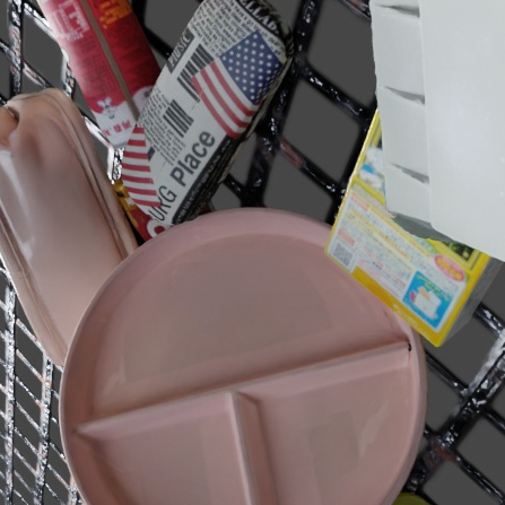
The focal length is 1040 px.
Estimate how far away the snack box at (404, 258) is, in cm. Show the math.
Endpoints: (377, 112), (440, 345)
True size: about 12.6 cm
Size in pixels = sqrt((440 - 377)^2 + (345 - 112)^2) = 241 px
Depth = focal length * true size / size in pixels = 1040 * 12.6 / 241 = 54.4 cm
